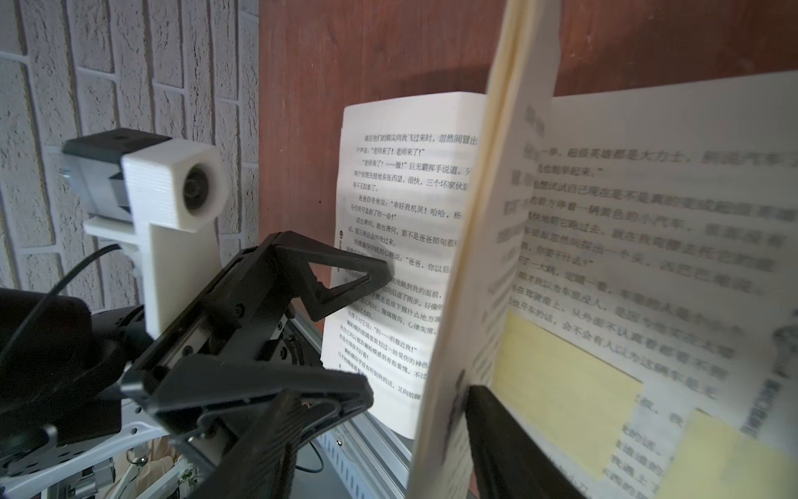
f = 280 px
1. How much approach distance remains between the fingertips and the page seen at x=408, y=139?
0.141 m.
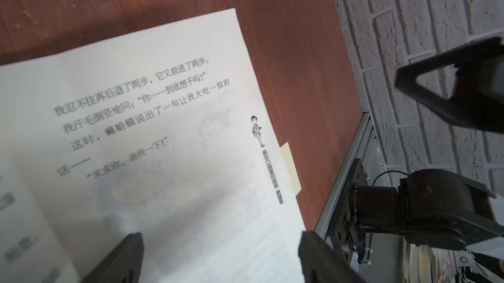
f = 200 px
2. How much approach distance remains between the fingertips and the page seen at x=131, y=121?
0.038 m.
